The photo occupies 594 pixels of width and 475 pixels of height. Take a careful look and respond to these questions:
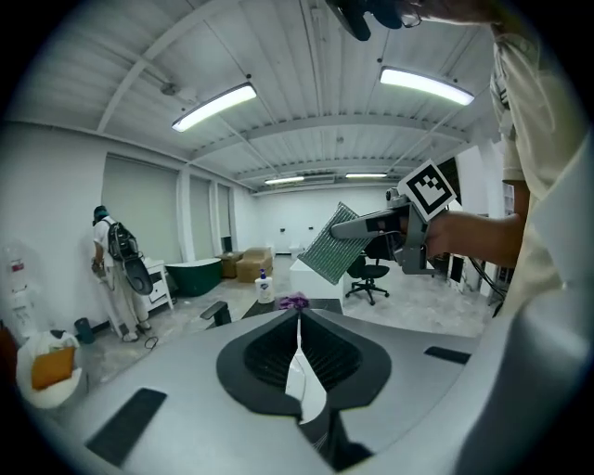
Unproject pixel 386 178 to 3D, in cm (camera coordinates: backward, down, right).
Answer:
(-415.6, -209.0, 314.1)

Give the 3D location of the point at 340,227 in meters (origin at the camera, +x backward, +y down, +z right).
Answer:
(-0.222, -0.018, 0.072)

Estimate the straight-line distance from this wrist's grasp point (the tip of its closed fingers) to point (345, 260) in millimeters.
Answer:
146

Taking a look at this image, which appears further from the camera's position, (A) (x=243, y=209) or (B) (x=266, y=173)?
(A) (x=243, y=209)

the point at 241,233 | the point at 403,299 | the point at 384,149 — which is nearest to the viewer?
the point at 403,299

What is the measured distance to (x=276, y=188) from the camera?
4.992 meters

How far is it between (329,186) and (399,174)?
2.445 meters

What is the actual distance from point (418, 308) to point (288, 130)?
3325 millimetres

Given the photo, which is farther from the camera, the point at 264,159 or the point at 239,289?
the point at 264,159

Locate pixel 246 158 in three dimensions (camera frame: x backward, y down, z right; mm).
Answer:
(-3035, -1963, -1205)

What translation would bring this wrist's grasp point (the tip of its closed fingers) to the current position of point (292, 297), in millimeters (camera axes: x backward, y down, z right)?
(-624, 269, -25)

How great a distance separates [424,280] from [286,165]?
4.359 metres

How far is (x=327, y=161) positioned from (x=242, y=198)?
3.032m

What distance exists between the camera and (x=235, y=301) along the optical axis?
2.119 meters

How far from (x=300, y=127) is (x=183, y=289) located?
11.235ft

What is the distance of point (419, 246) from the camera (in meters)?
0.165

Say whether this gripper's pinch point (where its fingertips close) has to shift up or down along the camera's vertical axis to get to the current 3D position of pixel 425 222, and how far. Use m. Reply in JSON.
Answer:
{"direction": "up", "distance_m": 0.075}

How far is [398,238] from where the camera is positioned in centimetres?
19.1

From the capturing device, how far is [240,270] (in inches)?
113.96

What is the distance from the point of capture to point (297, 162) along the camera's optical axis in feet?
11.708

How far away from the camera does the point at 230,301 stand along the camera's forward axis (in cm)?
213.6

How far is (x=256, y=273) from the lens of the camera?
2.859 meters

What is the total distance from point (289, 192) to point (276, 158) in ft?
6.260

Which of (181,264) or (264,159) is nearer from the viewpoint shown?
(181,264)

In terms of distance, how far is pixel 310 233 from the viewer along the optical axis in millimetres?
5136

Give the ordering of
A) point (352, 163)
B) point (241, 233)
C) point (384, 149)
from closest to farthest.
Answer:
point (384, 149), point (352, 163), point (241, 233)

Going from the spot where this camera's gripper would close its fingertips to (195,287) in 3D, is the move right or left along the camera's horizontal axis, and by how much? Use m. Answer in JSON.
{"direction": "left", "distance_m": 1.815}
